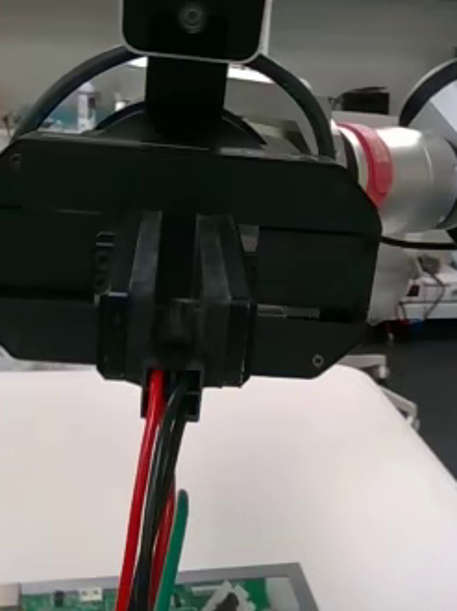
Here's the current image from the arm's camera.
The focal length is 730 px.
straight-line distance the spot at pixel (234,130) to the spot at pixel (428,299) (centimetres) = 313.4
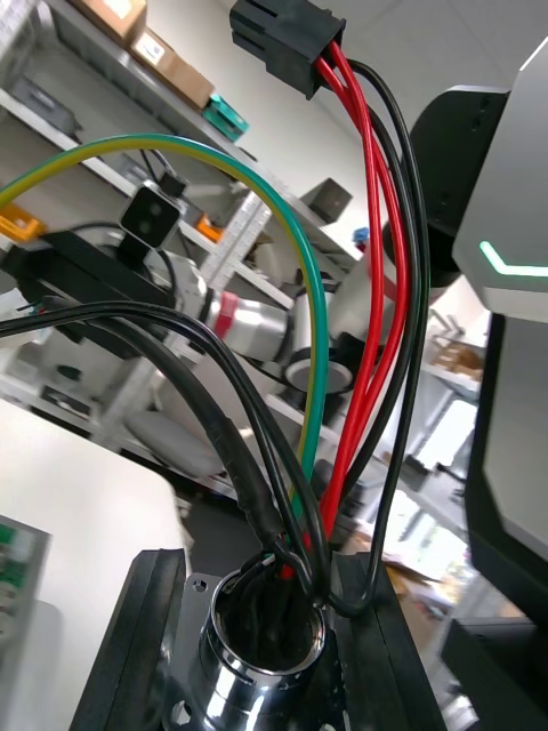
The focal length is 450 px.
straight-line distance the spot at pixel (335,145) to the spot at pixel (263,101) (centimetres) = 61.6
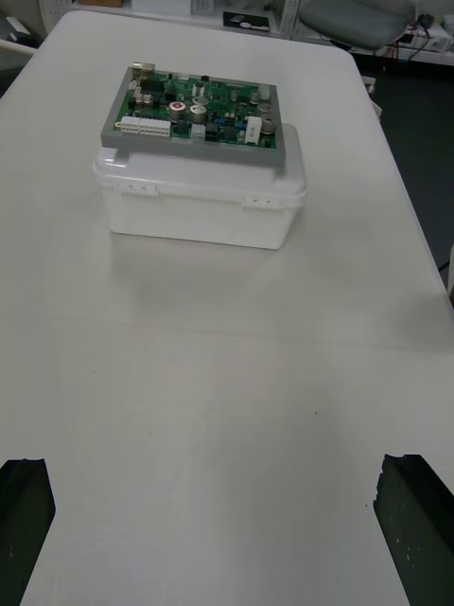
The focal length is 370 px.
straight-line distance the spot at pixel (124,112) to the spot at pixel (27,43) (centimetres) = 127.8
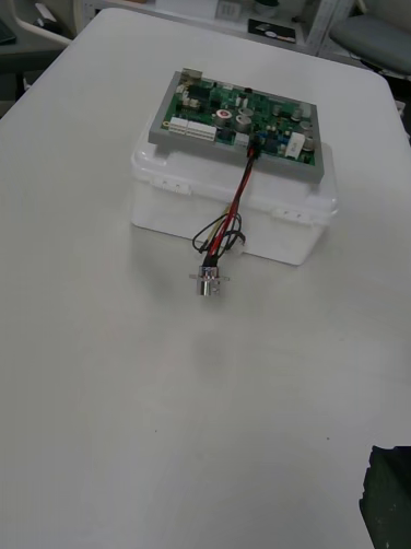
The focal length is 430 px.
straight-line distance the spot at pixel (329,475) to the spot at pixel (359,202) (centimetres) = 45.6
